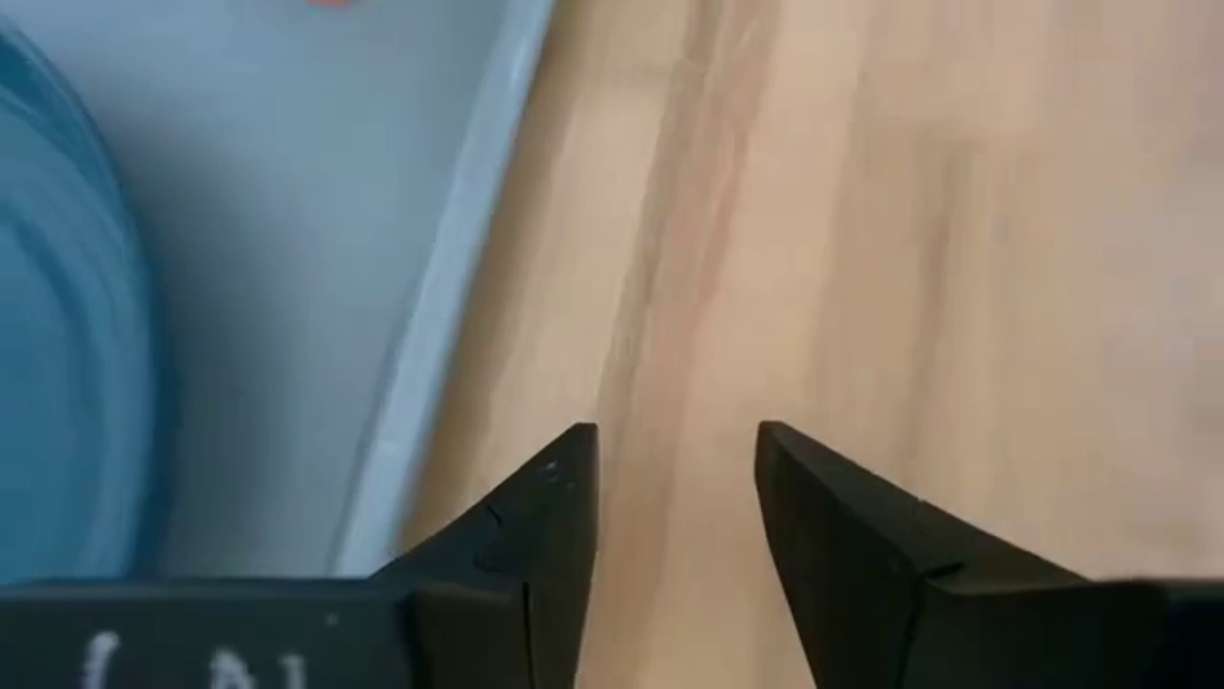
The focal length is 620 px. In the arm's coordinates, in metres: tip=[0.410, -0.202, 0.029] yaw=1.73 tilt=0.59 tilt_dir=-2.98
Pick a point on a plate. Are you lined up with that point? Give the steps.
Plate: at (67, 345)
Spot straight below the gripper: (661, 468)
Error right in the image ~ -0.147 m
Error up in the image ~ 0.030 m
Image right, in the arm's axes = (cos(yaw), sin(yaw)) = (cos(1.73), sin(1.73)) = (-0.159, 0.987)
Image up, in the arm's axes = (-sin(yaw), cos(yaw)) = (-0.987, -0.159)
Move = error right * image right + error up * image up = -0.147 * (-0.159, 0.987) + 0.030 * (-0.987, -0.159) = (-0.006, -0.150) m
Target = tip + move = (0.410, -0.202) + (-0.006, -0.150) = (0.404, -0.352) m
Length of the move = sqrt((-0.006)**2 + (-0.150)**2) = 0.150 m
Lined up (within 0.02 m)? 0.150 >= 0.02, so no
